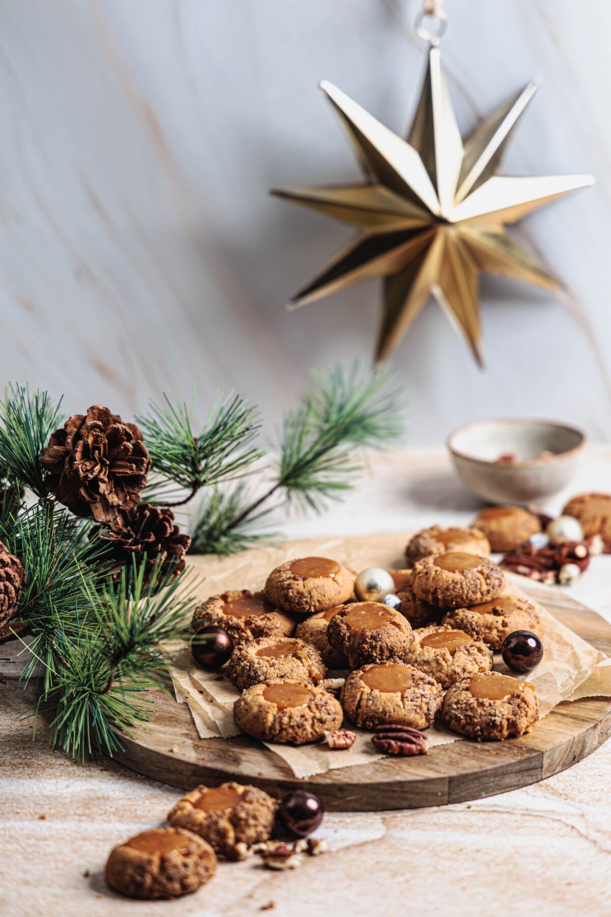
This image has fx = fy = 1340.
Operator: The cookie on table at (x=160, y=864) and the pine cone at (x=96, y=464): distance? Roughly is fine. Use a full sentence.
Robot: As the crow flies, the cookie on table at (x=160, y=864) to the pine cone at (x=96, y=464) is 20 centimetres.
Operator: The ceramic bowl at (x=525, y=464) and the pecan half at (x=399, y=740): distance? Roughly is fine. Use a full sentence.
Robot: As the crow flies, the ceramic bowl at (x=525, y=464) to the pecan half at (x=399, y=740) is 31 centimetres.
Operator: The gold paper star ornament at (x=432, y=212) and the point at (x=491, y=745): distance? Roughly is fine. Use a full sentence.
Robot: As the crow flies, the gold paper star ornament at (x=432, y=212) to the point at (x=491, y=745) is 42 centimetres.
